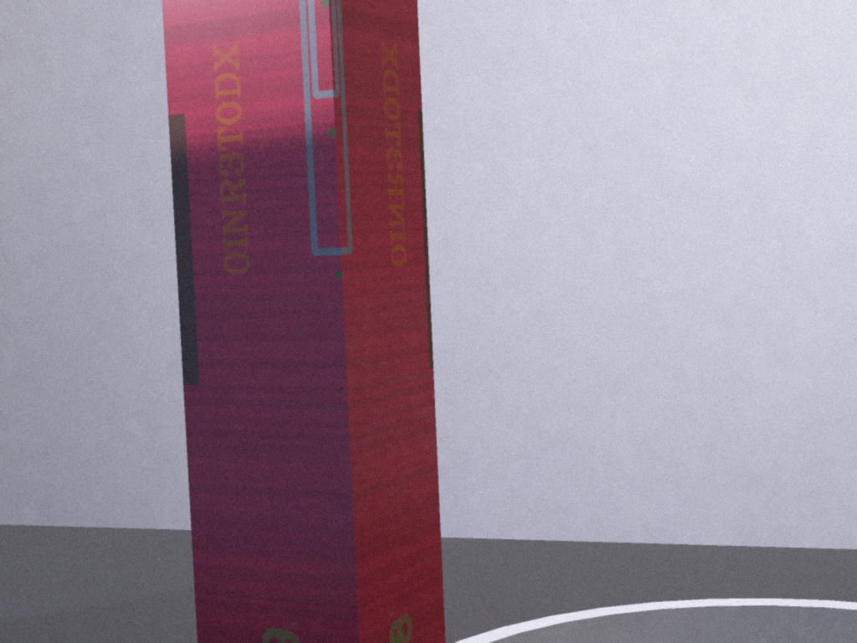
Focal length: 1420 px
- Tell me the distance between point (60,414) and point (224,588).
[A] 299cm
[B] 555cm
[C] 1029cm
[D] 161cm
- [A] 299cm
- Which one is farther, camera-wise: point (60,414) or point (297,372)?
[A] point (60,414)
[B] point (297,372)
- [A] point (60,414)
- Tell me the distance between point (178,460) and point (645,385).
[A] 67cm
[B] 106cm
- [B] 106cm
